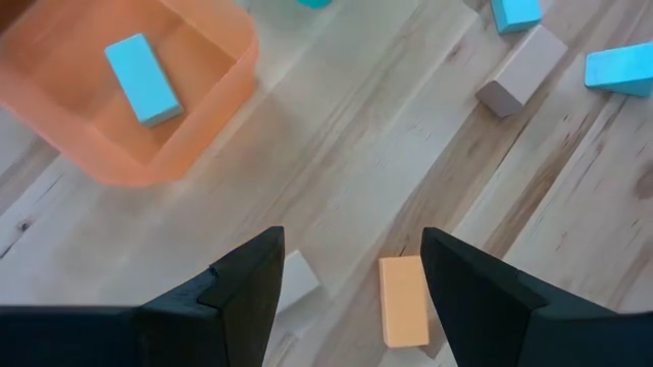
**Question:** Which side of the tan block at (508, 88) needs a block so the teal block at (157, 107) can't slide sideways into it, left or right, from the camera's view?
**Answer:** Left

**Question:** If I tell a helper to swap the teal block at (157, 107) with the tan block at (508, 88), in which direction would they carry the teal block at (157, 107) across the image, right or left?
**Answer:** Right

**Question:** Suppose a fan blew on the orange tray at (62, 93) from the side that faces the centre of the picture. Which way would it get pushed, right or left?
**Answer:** Left

